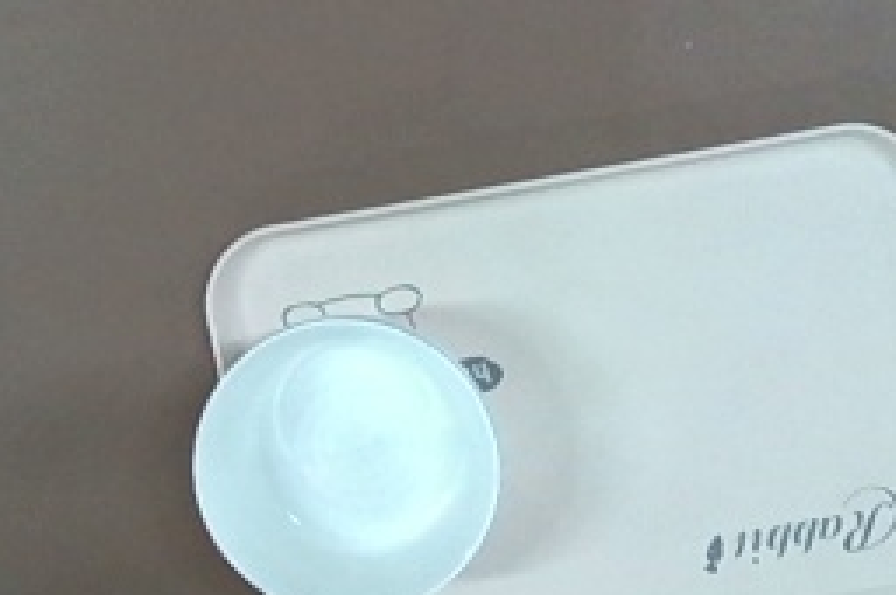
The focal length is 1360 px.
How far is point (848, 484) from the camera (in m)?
0.579
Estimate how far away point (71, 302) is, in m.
0.577
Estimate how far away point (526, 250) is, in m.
0.570
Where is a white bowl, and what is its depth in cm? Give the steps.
Location: (348, 453)
Endpoints: (194, 467), (498, 467)
Span in the image = 498 − 194 = 304 px
True span ≈ 11.9 cm
Distance = focal length × true span ÷ span in the image = 1360 × 11.9 ÷ 304 = 53.2 cm
